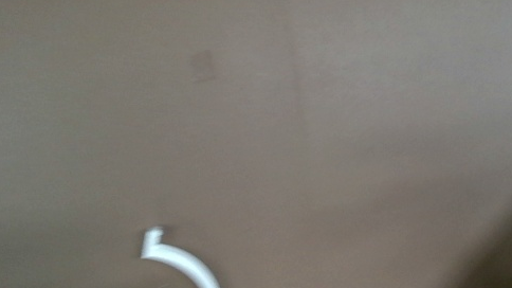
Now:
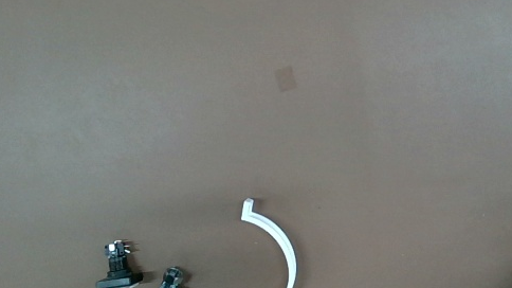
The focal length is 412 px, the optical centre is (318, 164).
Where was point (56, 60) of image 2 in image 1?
out of view
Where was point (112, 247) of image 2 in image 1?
out of view
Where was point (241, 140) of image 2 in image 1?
[140, 146]
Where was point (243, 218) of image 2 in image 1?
[144, 255]
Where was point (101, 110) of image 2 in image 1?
out of view
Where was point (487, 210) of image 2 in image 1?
[427, 216]
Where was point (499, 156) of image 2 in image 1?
[437, 158]
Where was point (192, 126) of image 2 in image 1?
[61, 127]
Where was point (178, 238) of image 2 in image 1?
out of view
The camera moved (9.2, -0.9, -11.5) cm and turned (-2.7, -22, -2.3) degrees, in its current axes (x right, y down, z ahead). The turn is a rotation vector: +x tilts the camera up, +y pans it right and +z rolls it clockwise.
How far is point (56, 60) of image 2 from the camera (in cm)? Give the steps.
Same point in image 1: out of view, so can't triangulate
Depth by eye ≈ 55.1 cm
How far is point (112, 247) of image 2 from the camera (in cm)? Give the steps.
Same point in image 1: out of view, so can't triangulate
Depth by eye ≈ 56.3 cm
